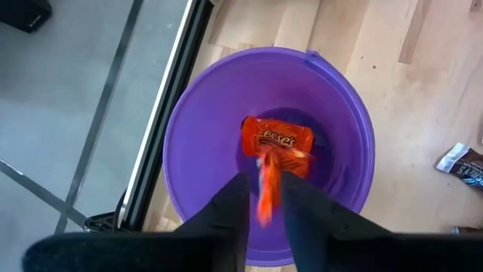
the purple cup near (189, 136) offset from gripper (L/R)	Left: 6 cm.
sensor-to-purple cup near (189, 136) distance	20 cm.
